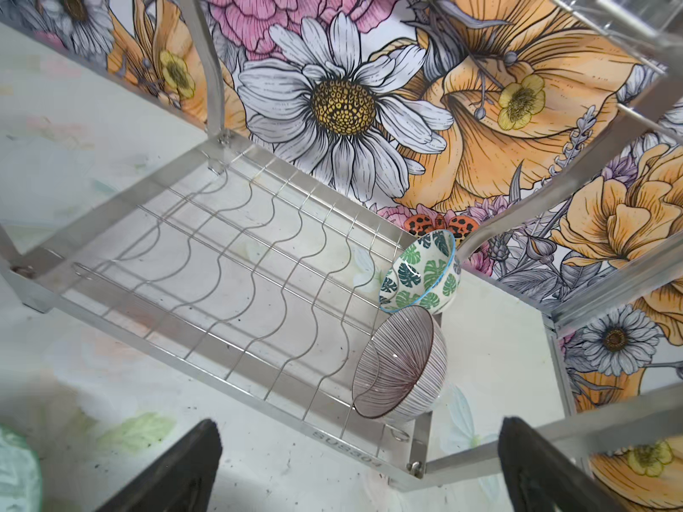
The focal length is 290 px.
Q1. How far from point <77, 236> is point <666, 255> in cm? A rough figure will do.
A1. 78

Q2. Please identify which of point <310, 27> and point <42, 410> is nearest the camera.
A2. point <42, 410>

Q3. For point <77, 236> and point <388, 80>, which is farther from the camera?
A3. point <388, 80>

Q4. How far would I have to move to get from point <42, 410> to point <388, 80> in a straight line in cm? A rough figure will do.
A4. 50

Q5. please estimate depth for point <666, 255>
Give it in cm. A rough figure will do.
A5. 43

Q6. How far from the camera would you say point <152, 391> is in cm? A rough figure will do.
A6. 27

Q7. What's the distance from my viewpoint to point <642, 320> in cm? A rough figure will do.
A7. 44

